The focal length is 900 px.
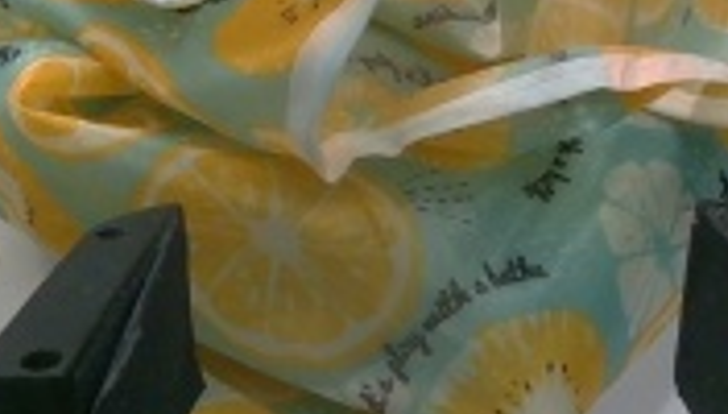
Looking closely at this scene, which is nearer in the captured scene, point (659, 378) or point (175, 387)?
point (175, 387)

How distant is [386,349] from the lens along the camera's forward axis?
0.576ft

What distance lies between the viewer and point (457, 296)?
17.5 centimetres

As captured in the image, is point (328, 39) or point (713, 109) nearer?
point (328, 39)

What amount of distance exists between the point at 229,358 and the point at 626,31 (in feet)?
0.35

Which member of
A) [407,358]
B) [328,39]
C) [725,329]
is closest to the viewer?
[725,329]

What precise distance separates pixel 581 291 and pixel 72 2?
117 millimetres

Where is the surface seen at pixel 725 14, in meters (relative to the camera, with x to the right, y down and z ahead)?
(0.086, -0.046, 0.214)

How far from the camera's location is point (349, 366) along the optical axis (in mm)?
178

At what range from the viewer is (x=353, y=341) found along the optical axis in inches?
6.92

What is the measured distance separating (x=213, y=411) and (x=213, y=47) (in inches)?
3.01

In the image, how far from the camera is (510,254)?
0.18 m

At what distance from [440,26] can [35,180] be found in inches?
3.42

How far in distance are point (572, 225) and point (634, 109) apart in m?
0.03

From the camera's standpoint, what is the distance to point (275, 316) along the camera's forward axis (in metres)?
0.18

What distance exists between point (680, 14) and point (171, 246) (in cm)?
14.9

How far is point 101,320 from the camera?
7.5 centimetres

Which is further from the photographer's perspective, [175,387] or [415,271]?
[415,271]

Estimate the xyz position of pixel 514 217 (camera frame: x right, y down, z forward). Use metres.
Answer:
(0.030, 0.002, 0.181)

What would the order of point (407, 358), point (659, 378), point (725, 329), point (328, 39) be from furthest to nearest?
point (659, 378) → point (407, 358) → point (328, 39) → point (725, 329)

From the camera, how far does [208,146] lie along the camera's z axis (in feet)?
0.55

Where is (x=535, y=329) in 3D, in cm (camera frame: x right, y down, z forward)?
(3.3, 2.4, 17.5)

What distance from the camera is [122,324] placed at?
3.06 inches
